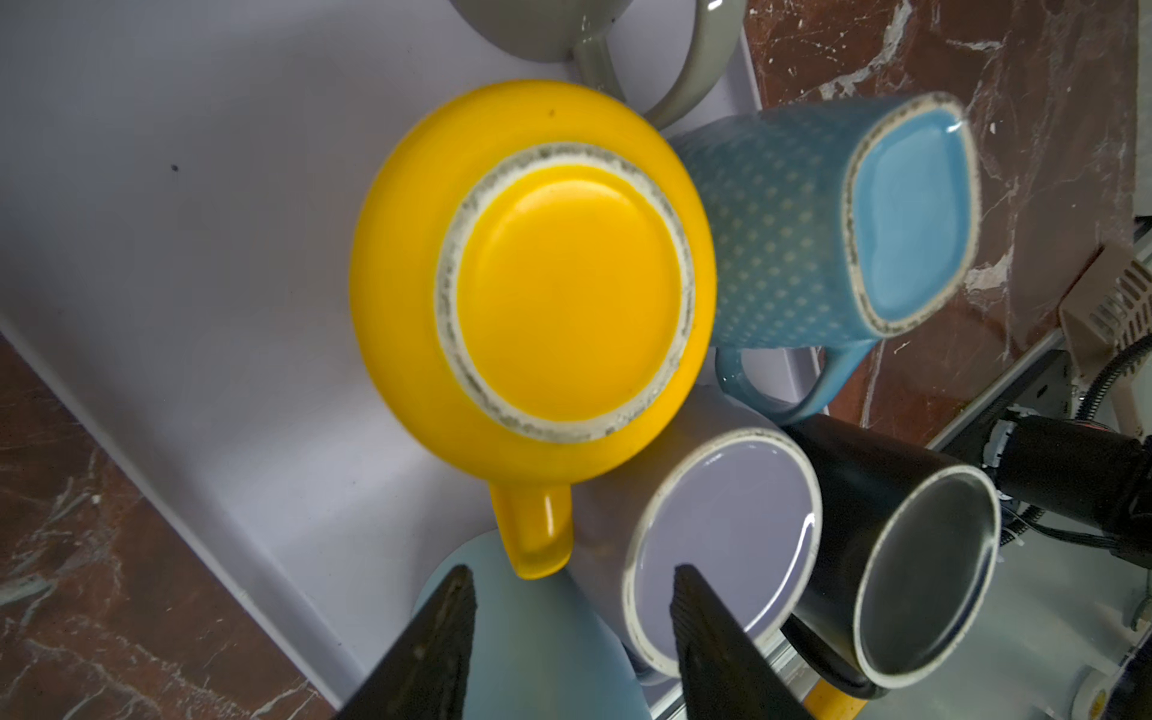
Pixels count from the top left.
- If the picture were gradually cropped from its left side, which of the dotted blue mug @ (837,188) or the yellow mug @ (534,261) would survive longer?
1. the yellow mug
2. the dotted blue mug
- 2
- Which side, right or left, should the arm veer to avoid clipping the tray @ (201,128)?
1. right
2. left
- 1
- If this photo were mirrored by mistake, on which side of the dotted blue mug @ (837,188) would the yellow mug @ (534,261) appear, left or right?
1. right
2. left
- 1
